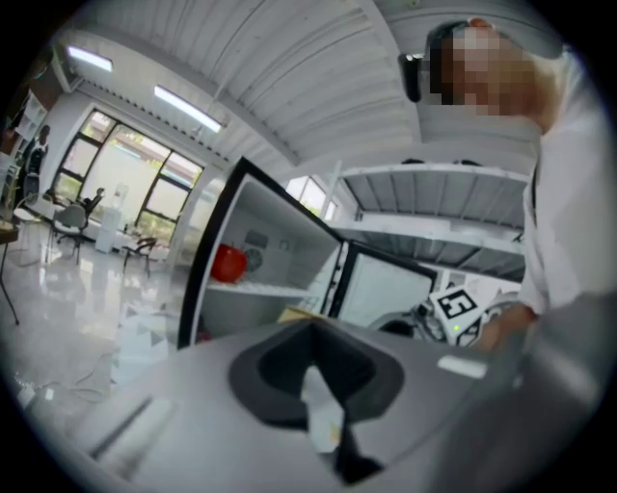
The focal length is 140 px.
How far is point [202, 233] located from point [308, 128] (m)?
2.273 meters.

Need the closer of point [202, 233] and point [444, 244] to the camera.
Point [202, 233].

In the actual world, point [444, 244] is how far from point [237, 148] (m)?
3.605 meters.

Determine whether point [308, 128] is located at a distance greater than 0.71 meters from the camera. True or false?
True.

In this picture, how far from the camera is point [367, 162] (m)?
1.720 meters.

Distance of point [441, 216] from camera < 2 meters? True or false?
True.

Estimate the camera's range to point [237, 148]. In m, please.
2.546 meters.

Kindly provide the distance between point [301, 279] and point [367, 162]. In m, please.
1.908 meters.

